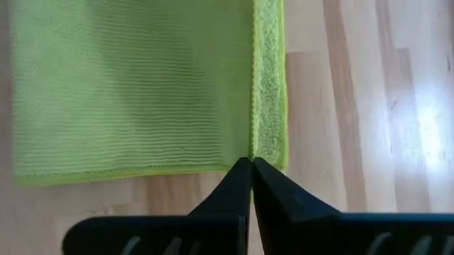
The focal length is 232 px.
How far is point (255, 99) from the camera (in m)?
0.136
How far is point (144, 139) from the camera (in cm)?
12.4
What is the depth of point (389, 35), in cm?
17.3
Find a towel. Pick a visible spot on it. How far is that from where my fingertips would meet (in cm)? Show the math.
Where the fingertips would meet: pixel (251, 168), depth ≈ 10.9 cm
Towel: pixel (135, 93), depth ≈ 12.4 cm
Forward = object depth - fingertip depth = 12.4 - 10.9 = 1.5 cm
Right of the fingertips ≈ -6.1 cm
Down from the fingertips ≈ -3.8 cm
Distance = sqrt(forward^2 + right^2 + down^2) = sqrt(1.5^2 + (-6.1)^2 + (-3.8)^2) = 7.3 cm
